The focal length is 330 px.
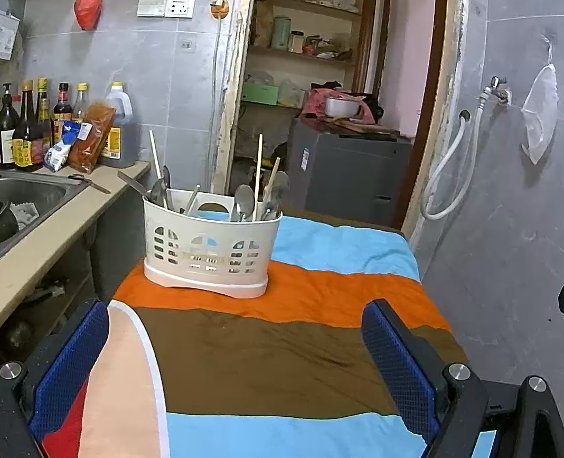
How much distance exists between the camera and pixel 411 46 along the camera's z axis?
145.5cm

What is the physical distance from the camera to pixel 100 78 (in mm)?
812

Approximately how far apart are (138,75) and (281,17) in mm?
1509

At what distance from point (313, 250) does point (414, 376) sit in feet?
1.79

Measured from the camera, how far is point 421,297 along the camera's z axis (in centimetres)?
55.9

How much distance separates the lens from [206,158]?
3.184 ft

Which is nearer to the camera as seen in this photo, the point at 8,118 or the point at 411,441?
the point at 411,441

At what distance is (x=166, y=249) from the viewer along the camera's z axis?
423 millimetres

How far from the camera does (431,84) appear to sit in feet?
3.30

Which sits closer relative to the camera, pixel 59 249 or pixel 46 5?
pixel 59 249

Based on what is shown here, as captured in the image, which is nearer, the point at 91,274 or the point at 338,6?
the point at 91,274

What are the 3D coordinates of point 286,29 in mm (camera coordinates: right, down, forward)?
(75, -1344, 1915)

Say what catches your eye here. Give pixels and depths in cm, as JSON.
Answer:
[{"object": "steel sink", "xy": [32, 189], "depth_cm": 68.3}, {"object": "white slotted utensil holder", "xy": [211, 249], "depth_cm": 41.9}, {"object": "doorway", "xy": [341, 67], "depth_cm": 208.9}]

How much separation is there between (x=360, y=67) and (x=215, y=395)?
2193mm

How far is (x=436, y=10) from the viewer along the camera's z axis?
90.3cm

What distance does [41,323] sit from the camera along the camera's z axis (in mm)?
701

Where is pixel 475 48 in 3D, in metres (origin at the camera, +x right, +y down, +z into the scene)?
(0.705, -0.602, 0.857)

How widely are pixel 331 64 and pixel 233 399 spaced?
2.28m
